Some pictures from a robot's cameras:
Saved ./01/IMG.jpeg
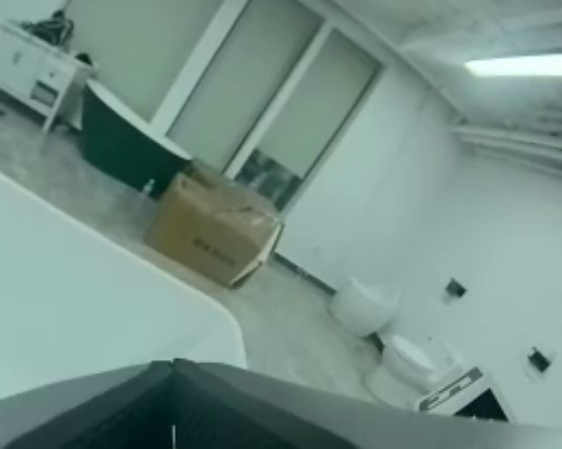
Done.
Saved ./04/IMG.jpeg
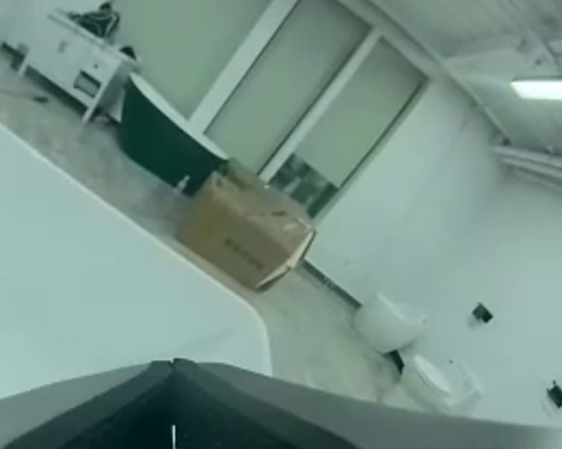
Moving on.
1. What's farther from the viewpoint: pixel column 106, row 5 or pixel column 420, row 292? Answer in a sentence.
My answer is pixel column 420, row 292.
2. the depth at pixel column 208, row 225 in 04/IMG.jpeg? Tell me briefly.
About 2.20 m from the camera.
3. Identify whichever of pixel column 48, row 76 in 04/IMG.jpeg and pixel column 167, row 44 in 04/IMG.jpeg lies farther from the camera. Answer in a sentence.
Pixel column 167, row 44 in 04/IMG.jpeg sits farther back.
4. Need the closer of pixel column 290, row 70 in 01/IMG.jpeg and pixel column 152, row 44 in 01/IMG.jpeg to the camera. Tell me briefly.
pixel column 152, row 44 in 01/IMG.jpeg
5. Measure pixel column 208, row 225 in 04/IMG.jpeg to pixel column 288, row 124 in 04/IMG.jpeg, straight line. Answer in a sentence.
That's roughly 1.88 m.
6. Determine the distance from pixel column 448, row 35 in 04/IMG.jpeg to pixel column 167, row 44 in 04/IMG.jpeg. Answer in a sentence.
My estimate is 2.95 m.
